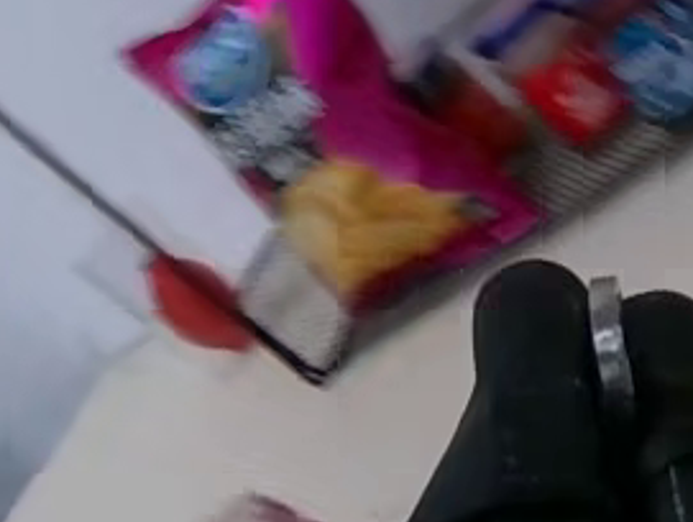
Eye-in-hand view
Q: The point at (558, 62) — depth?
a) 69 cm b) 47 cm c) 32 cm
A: b
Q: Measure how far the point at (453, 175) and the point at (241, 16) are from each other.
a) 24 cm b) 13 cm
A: b
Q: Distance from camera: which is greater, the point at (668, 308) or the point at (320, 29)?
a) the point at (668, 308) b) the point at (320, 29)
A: b
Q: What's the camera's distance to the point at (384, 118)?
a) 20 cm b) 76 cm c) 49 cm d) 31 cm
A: c
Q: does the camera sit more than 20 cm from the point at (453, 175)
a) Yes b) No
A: a
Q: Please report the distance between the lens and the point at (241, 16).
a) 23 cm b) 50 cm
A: b
